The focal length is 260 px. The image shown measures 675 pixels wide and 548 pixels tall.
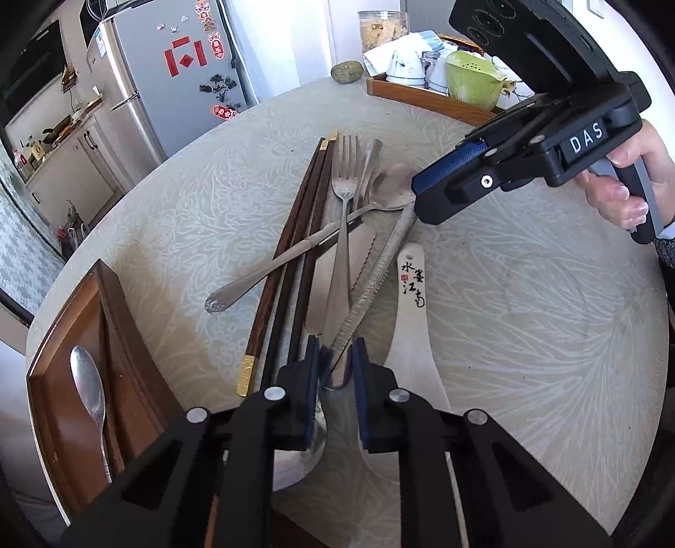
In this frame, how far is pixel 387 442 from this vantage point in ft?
0.209

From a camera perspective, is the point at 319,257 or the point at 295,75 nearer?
the point at 319,257

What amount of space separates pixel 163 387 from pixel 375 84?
42.7cm

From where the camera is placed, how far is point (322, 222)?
178 millimetres

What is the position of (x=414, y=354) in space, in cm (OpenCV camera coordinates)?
(3.8, 3.6, 11.6)

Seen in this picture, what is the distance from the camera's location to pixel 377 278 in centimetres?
14.4

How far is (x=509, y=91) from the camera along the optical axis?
0.738 feet

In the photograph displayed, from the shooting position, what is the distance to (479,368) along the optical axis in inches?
4.50

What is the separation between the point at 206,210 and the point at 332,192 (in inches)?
4.46

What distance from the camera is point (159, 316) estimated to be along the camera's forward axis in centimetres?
15.2

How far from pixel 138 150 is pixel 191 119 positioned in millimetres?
230

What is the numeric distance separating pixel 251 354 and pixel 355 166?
16.9cm

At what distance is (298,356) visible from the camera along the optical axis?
130 millimetres

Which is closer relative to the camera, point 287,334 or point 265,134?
point 287,334

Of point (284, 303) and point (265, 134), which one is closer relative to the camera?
point (284, 303)

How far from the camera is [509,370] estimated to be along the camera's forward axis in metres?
0.110

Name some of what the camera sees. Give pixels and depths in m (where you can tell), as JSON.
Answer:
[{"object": "white ceramic spoon", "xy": [414, 321], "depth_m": 0.124}, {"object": "brown wooden tray", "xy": [106, 304]}, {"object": "textured handle", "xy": [380, 270], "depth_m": 0.146}, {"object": "smooth spoon", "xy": [392, 186], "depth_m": 0.176}, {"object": "fork", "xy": [344, 211], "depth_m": 0.174}, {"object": "fridge", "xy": [169, 84]}]

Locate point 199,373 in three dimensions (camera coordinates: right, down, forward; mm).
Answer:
(-79, 55, 128)
